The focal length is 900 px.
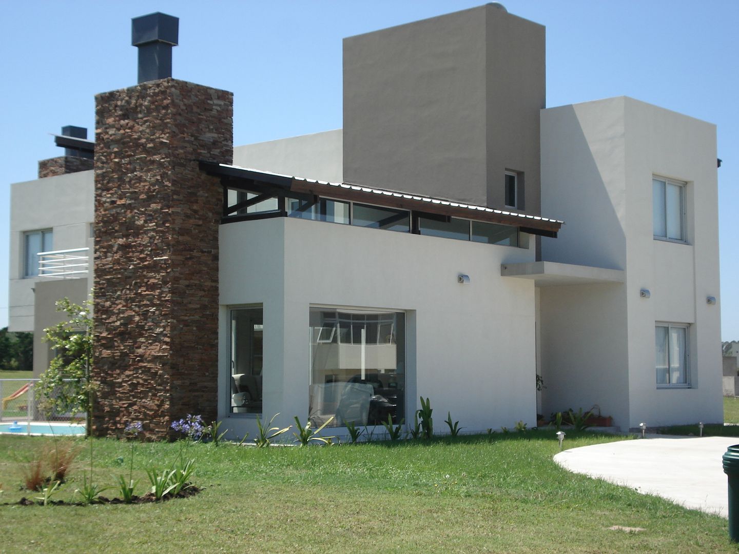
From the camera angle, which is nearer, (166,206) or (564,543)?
(564,543)

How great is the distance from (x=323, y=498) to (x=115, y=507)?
224cm

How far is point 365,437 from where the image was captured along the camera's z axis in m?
16.9

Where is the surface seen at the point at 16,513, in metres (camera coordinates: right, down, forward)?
(-3.62, 2.42, 9.27)

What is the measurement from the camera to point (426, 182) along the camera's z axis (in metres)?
23.0

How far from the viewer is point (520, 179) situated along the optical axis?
22.7 metres

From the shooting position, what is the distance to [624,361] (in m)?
21.1

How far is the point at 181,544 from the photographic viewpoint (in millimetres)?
7906

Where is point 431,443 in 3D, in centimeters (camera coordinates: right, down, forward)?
(107, 290, 1570)

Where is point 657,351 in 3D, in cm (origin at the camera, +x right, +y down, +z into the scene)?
(707, 182, 2222)

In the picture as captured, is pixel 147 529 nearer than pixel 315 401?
Yes

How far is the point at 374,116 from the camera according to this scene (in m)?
24.2

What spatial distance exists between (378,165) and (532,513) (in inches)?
615

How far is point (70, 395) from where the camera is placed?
18.0 meters

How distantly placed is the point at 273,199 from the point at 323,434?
14.2ft

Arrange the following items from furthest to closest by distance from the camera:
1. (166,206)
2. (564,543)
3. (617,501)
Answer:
(166,206) > (617,501) > (564,543)

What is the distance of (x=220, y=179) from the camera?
17.0 metres

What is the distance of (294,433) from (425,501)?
6.01 m

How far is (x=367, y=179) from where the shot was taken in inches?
957

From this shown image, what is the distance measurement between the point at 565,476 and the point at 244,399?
6.82 meters

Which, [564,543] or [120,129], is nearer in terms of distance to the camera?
[564,543]

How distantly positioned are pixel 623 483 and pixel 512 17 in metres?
14.6

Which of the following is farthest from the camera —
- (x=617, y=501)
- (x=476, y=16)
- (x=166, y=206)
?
(x=476, y=16)
